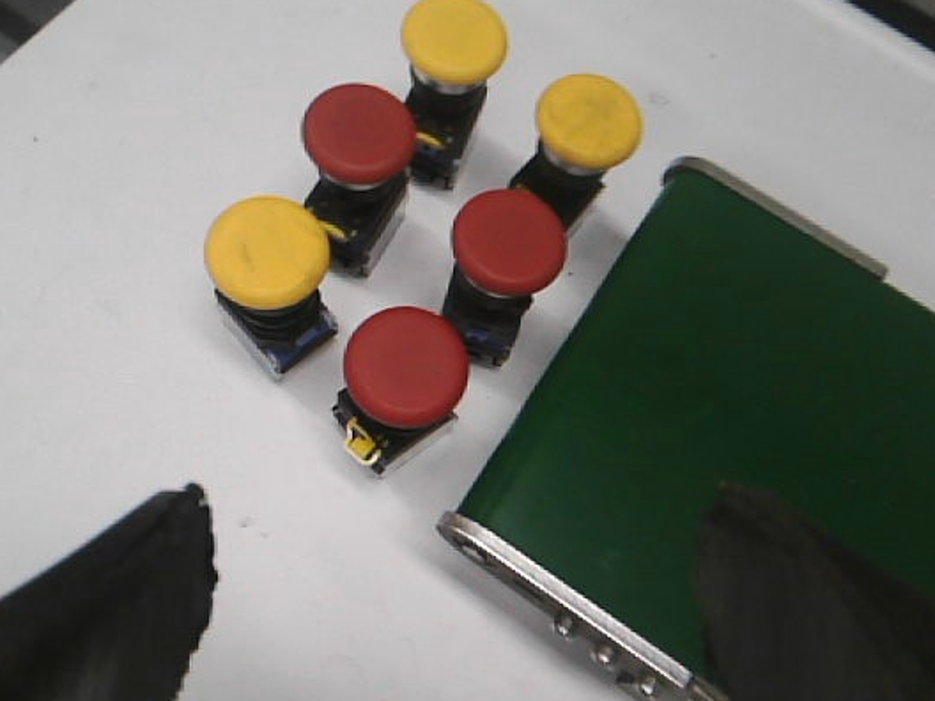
- Would a 9 cm slot accommodate the yellow button at pixel (268, 248) widthwise?
= Yep.
- The red button at pixel (406, 358): how wide (centimeters)? Number only.
= 3.7
- Depth reading at the red button at pixel (406, 358) (centimeters)? Number only.
= 26.0
